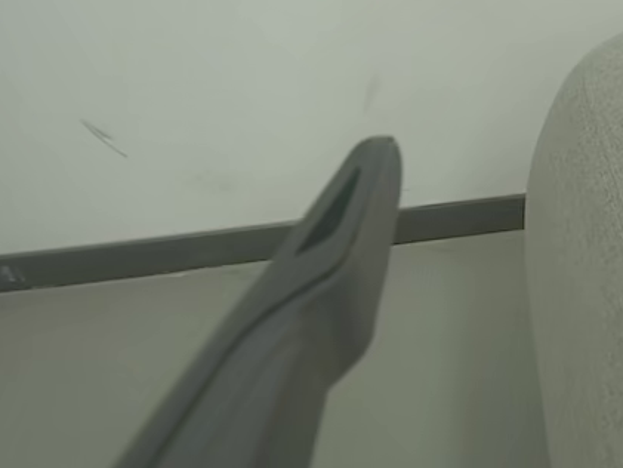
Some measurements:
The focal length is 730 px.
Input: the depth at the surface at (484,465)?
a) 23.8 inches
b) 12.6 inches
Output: a
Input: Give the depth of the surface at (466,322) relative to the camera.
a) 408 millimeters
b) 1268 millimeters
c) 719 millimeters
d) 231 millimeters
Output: c
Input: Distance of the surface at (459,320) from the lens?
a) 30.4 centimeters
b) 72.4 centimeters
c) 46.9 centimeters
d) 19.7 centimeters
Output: b
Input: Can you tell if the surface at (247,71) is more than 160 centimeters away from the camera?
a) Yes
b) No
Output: b
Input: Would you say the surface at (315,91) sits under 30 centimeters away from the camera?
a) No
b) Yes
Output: a
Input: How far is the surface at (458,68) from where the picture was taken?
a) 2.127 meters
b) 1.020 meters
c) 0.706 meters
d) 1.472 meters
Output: c
